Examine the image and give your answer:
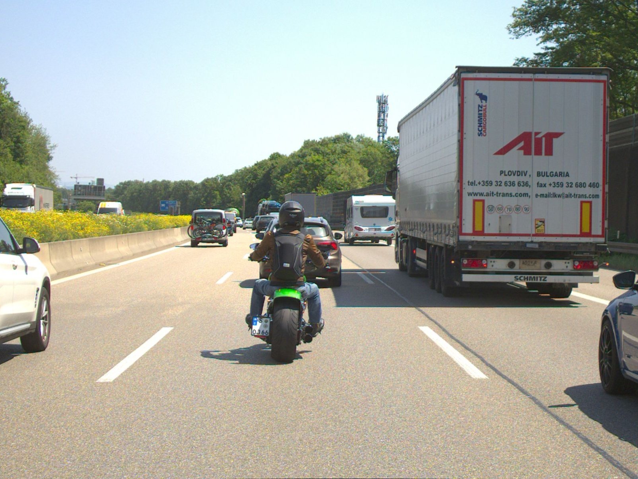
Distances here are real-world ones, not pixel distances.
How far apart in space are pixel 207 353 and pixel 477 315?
7.73 m

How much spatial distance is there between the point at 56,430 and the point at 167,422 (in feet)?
2.73

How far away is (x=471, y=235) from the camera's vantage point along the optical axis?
22385 mm

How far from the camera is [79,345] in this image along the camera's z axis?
15950 mm

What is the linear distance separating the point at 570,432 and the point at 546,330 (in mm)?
8866

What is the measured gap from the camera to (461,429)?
32.3 feet

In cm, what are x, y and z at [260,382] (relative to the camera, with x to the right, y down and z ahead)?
(-54, 132, 1273)

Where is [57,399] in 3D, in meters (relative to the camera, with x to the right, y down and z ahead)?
(-2.17, 1.31, 11.36)

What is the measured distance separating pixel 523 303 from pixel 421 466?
52.8 feet

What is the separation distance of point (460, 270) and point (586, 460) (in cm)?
1645

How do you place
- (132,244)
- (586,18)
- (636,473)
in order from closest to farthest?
(636,473)
(132,244)
(586,18)

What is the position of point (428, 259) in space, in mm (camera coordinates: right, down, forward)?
(2657, 488, 33045)

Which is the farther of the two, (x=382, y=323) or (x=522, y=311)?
(x=522, y=311)

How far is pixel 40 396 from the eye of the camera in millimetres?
11432

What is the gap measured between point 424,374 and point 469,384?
89cm

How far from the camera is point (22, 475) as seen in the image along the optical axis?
26.4 ft

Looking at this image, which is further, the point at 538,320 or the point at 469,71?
the point at 469,71

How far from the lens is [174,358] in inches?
576

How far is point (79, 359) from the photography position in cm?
1443

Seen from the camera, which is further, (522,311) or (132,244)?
(132,244)

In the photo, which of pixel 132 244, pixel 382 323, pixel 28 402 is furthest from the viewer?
pixel 132 244

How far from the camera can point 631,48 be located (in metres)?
72.0

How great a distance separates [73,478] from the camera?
7975mm
